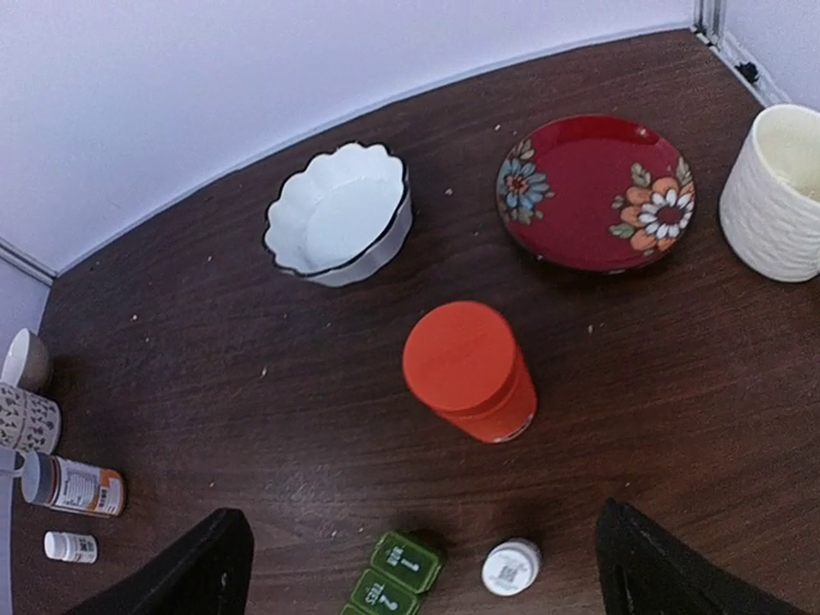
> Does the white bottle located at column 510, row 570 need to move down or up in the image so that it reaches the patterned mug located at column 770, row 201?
Up.
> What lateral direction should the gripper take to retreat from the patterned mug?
Left.
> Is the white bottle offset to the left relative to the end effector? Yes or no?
No.
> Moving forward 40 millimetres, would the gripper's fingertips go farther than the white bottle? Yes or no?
No.
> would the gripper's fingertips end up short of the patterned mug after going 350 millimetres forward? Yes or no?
No.
